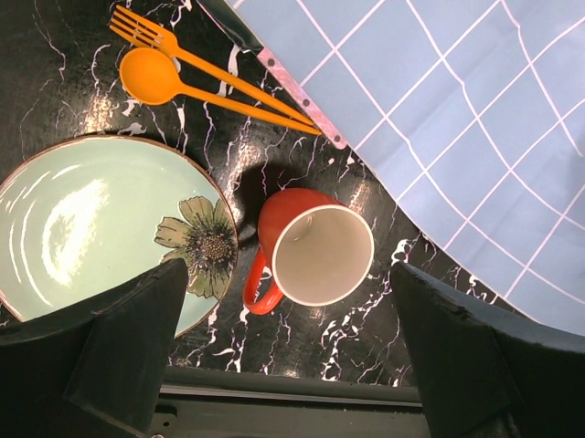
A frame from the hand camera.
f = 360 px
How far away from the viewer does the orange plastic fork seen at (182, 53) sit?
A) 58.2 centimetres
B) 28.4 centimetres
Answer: B
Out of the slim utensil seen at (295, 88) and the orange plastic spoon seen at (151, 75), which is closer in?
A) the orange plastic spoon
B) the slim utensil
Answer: A
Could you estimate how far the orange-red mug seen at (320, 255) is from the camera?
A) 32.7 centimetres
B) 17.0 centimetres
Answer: A
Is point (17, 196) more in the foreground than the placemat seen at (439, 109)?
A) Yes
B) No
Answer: A
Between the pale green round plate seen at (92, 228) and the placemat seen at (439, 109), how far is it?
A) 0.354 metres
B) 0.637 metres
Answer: A
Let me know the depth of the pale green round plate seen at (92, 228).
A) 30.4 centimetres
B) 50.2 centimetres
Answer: A
